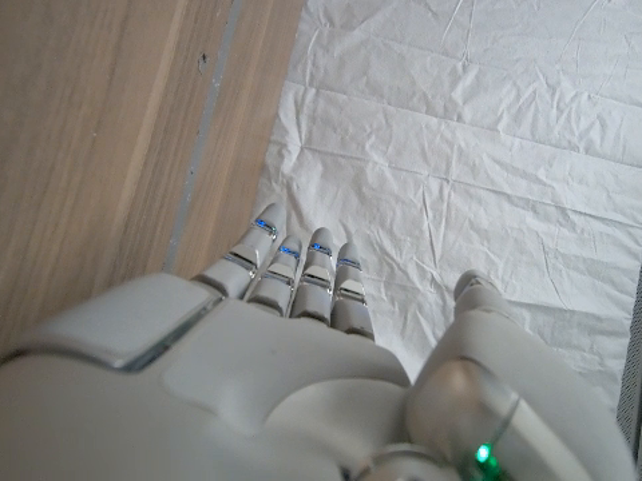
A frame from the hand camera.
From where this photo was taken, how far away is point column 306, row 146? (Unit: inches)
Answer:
Around 22.3 inches.
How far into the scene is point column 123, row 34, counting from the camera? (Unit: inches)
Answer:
Around 7.0 inches.
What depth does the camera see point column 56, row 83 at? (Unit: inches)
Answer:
Around 5.8 inches.
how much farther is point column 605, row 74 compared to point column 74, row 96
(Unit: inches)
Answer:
Around 16.7 inches.
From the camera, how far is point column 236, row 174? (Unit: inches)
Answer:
Around 16.6 inches.
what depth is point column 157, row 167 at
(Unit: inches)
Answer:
Around 9.3 inches.
